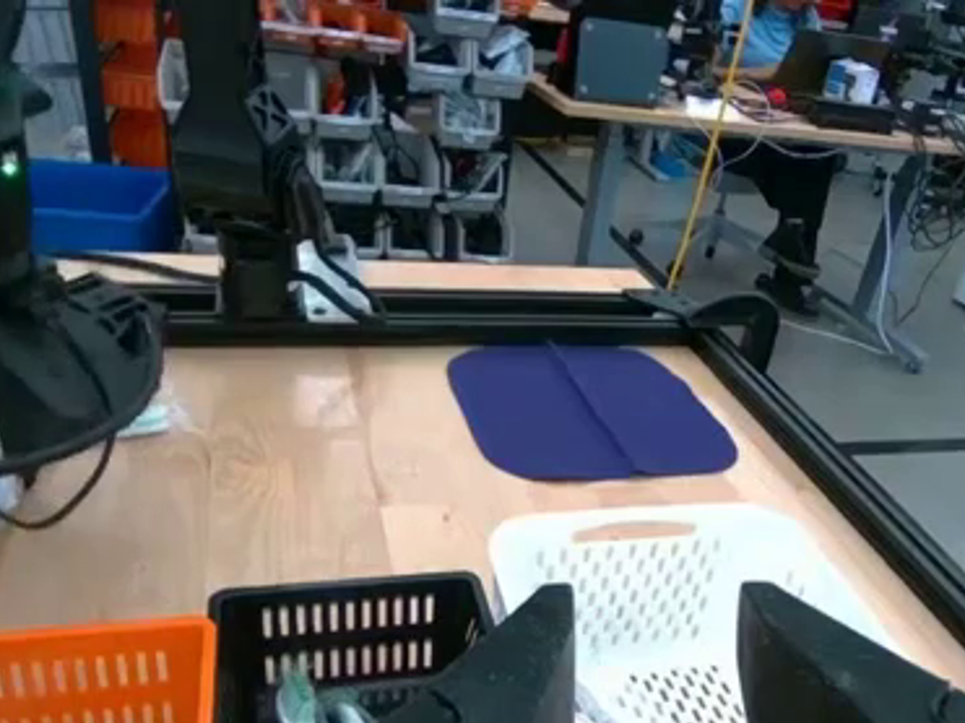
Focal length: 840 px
measured fingertip distance to the orange tray at (61,706) ... 0.29 m
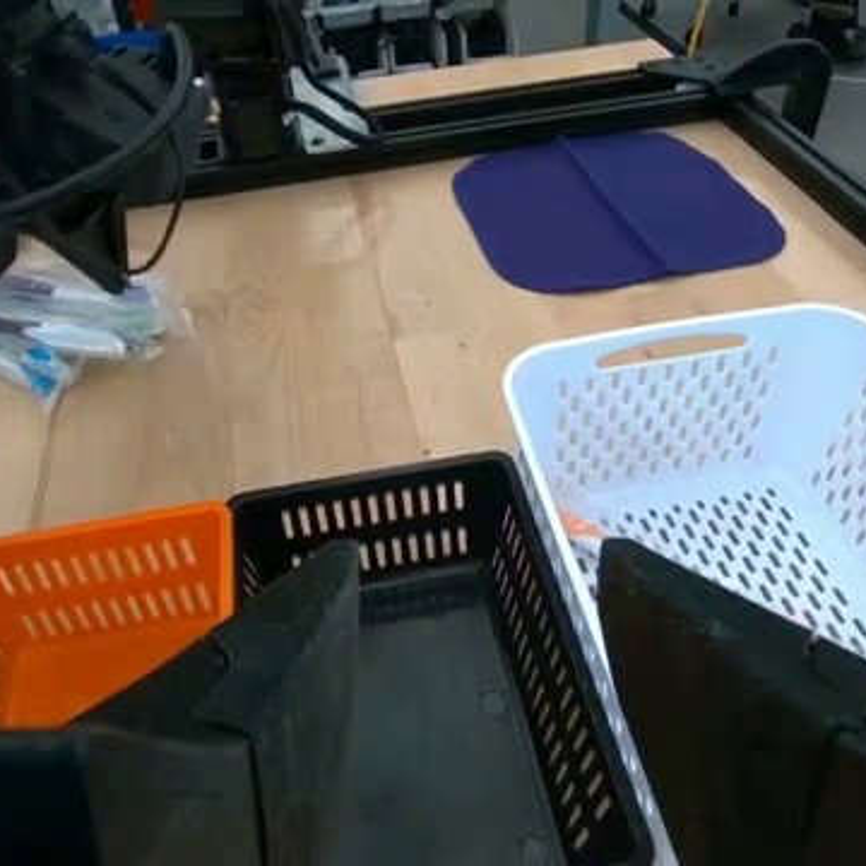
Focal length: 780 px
measured fingertip distance to the black tray at (484,773) ... 0.18 m
